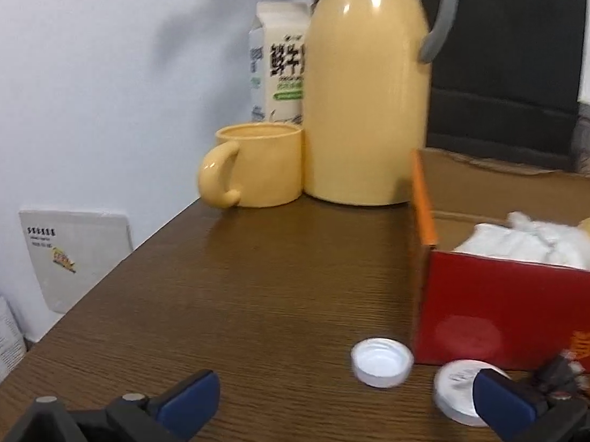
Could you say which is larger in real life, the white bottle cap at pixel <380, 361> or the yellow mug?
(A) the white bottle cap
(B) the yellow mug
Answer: B
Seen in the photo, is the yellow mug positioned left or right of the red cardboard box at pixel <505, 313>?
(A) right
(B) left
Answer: B
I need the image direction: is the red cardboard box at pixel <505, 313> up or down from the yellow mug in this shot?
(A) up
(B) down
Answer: B
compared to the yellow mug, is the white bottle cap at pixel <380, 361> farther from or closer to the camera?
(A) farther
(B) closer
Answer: B
